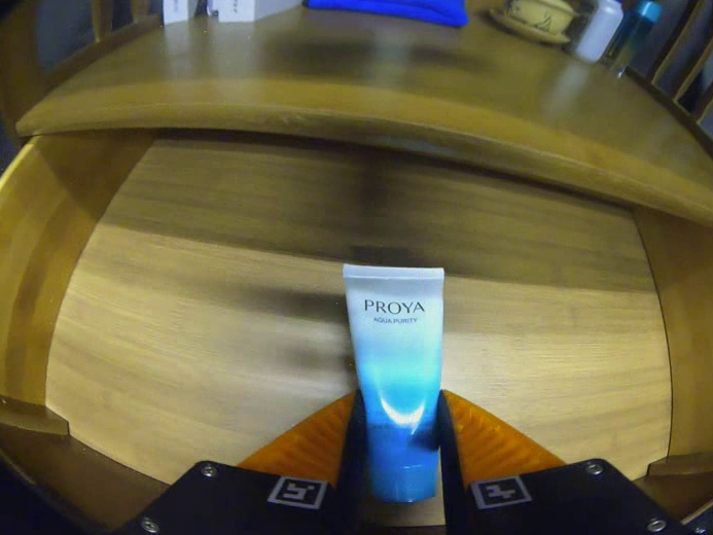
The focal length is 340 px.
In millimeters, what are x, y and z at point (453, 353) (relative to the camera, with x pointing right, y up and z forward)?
(56, -59, 189)

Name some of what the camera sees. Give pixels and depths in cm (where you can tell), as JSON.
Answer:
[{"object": "small lidded cup", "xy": [538, 10]}, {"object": "folded blue cloth", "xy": [388, 3], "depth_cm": 18.9}, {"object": "open drawer", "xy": [144, 284], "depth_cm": 19.5}, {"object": "pale-blue tube", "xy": [393, 355], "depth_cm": 12.5}]

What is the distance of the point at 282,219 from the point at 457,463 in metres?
0.19

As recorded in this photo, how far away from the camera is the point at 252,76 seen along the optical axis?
12.3 cm

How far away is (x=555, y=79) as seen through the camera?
16.0 centimetres

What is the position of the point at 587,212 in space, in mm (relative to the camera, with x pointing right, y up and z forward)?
(208, 57, 250)

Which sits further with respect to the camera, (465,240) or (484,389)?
(465,240)

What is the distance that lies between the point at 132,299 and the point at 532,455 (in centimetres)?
23.5

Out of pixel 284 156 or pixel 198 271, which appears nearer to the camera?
pixel 198 271

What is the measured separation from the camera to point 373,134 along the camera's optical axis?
0.370ft

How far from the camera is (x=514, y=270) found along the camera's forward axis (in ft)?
0.71

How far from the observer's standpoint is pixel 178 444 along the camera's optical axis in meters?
0.15

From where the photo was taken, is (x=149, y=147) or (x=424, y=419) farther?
(x=149, y=147)

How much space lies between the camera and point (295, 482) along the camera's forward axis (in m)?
0.07

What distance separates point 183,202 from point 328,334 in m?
0.16

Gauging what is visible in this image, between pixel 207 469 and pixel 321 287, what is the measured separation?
0.474ft

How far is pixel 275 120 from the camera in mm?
111

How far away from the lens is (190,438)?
6.00 inches
